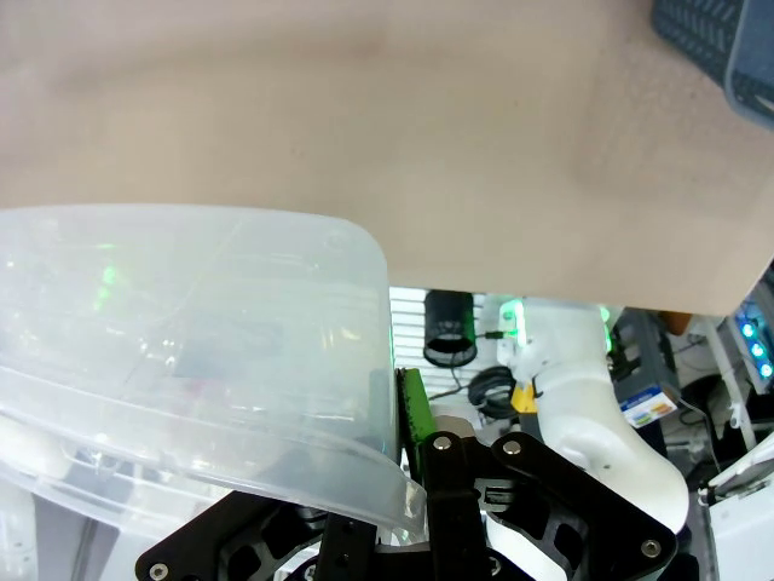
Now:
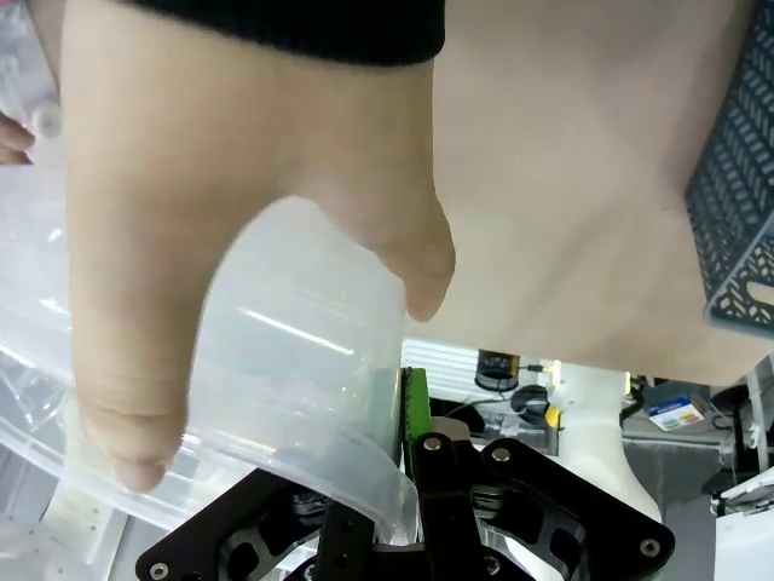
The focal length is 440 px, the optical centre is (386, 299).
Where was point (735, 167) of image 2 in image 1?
out of view
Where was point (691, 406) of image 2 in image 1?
[662, 394]
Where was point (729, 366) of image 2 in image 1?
[729, 283]
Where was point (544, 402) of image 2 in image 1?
[508, 386]
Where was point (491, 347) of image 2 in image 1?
[439, 281]
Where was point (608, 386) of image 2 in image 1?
[589, 333]
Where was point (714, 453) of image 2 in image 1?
[684, 453]
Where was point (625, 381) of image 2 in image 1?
[605, 338]
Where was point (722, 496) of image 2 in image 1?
[710, 485]
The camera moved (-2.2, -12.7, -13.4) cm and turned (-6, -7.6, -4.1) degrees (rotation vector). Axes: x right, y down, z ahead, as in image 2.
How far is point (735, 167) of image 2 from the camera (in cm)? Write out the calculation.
Same point in image 1: out of view, so can't triangulate
Estimated depth ≈ 23.3 cm
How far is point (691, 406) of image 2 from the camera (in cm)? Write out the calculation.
Same point in image 1: (662, 394)
Lens distortion: too large to triangulate
Estimated depth ≈ 138.6 cm
